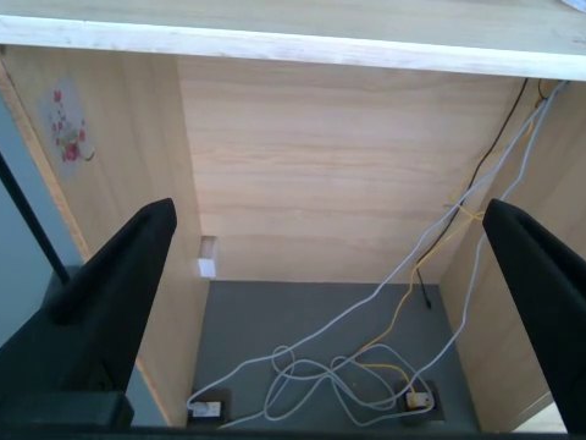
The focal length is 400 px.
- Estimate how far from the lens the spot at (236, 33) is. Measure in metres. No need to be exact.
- 0.28 metres
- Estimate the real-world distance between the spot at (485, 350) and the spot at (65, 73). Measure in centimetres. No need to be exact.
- 104 centimetres
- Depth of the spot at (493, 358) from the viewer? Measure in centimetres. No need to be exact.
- 99 centimetres
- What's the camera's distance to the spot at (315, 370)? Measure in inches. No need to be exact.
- 43 inches
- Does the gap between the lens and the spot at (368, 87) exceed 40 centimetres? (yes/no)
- Yes
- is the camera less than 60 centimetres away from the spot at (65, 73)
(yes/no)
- Yes
